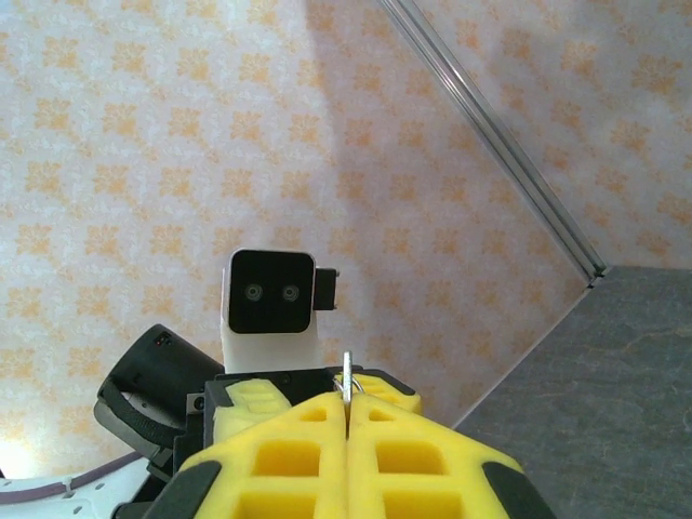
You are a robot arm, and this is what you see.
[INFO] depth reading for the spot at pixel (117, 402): 25 centimetres
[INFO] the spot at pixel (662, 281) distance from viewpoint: 63 centimetres
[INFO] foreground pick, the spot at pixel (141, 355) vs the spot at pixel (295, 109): the spot at pixel (141, 355)
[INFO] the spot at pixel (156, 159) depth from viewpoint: 66 centimetres
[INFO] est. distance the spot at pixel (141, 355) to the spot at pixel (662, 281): 70 centimetres
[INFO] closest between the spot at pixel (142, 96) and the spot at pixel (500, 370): the spot at pixel (142, 96)
